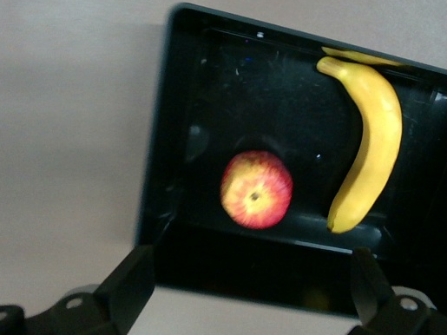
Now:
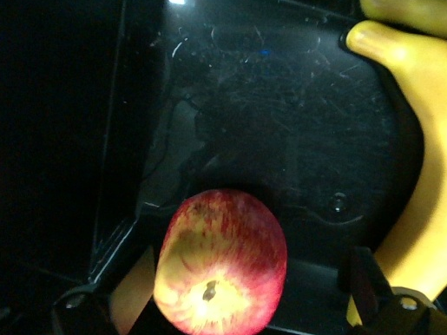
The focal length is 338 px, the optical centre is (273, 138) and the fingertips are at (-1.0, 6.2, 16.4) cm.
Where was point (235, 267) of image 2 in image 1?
[267, 182]
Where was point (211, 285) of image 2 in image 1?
[256, 193]
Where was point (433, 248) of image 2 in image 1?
[368, 174]
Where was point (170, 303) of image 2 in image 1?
[235, 202]
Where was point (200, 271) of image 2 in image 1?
[250, 184]
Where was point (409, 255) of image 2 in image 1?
[356, 180]
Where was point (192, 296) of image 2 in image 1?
[246, 199]
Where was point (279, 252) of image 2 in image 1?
[288, 177]
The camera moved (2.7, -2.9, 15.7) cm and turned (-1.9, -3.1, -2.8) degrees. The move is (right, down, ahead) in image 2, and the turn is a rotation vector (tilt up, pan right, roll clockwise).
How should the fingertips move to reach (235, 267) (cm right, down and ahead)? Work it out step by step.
Same point in image 1: (267, 182)
Lens distortion: small
Corrected for the turn = (267, 182) rotated by (1.9, 3.1, 2.8) degrees = (283, 171)
Disparity in y = 171 − 267 = -96 px
Pixels from centre = 171 − 138 = 33 px
Depth = (focal length × move down − pixels from centre × move ahead) / disparity = (338 × (-2.9) − 33 × 15.7) / (-96) = (-980.2 − 518.1) / (-96) = -1498.3 / (-96) = 15.6 cm
Right of the camera = (x − centre x) × depth / focal length = (235 − 273) × 15.6 / 338 = -1.8 cm
Down from the camera = (y − centre y) × depth / focal length = (267 − 138) × 15.6 / 338 = 6.0 cm
Offset = (right, down, depth) − fingertips = (-1.8, 6.0, 15.6) − (-1.0, 6.2, 16.4) = (-0.8, -0.2, -0.8) cm
Is that point where the fingertips would close? yes
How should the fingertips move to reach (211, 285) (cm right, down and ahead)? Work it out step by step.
Same point in image 1: (256, 193)
Lens distortion: small
Corrected for the turn = (256, 193) rotated by (1.9, 3.1, 2.8) degrees = (272, 181)
Disparity in y = 181 − 285 = -104 px
Pixels from centre = 181 − 138 = 43 px
Depth = (focal length × move down − pixels from centre × move ahead) / disparity = (338 × (-2.9) − 43 × 15.7) / (-104) = (-980.2 − 675.1) / (-104) = -1655.3 / (-104) = 15.9 cm
Right of the camera ≈ -3.0 cm
Down from the camera ≈ 7.1 cm
Offset = (right, down, depth) − fingertips = (-3.0, 7.1, 15.9) − (-1.0, 6.2, 16.4) = (-2.0, 0.9, -0.5) cm
Is that point where the fingertips would close? yes
